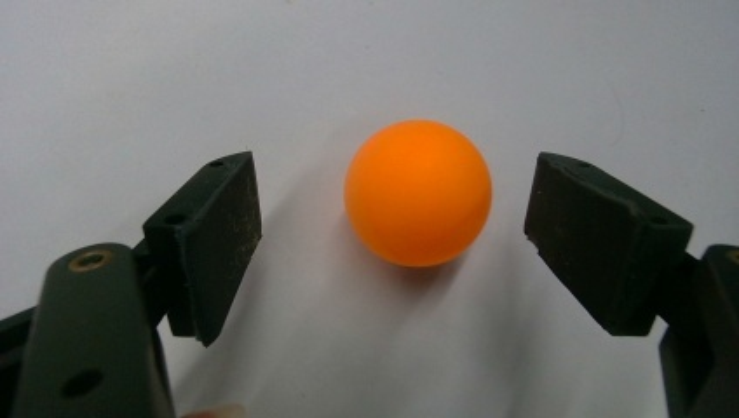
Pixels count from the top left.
* **pixel (398,253) to the orange ball near (419,194) dist:** 1.7 cm
* **nearer to lens (the orange ball near (419,194) / pixel (77,72)):** The orange ball near (419,194)
* **depth of pixel (490,260):** 12.3 cm
* **pixel (302,293) depth from viewpoint:** 10.9 cm
